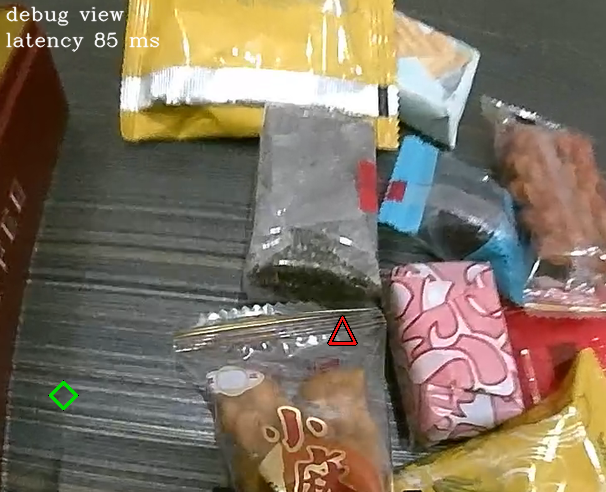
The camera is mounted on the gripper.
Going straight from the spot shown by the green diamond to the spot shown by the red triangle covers 8 centimeters.
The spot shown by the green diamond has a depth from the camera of 14 centimeters.
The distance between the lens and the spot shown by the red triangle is 13 centimeters.
